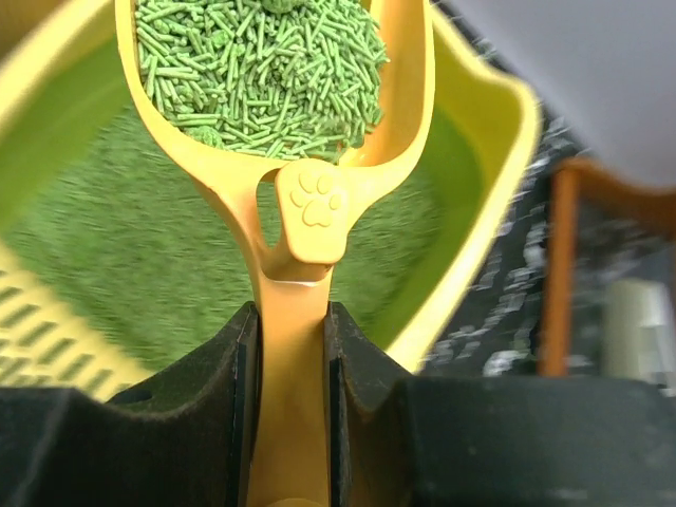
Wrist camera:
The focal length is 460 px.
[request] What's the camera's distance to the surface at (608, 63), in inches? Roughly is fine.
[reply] Approximately 20 in.
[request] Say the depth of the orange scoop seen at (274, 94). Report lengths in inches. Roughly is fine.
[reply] Approximately 6 in.
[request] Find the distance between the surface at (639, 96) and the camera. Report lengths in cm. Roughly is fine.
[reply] Approximately 50 cm.
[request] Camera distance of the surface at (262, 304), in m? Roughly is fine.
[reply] Approximately 0.12 m.
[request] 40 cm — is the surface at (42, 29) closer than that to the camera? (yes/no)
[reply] Yes.
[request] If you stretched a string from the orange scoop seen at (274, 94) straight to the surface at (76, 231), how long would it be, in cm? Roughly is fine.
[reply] Approximately 21 cm.
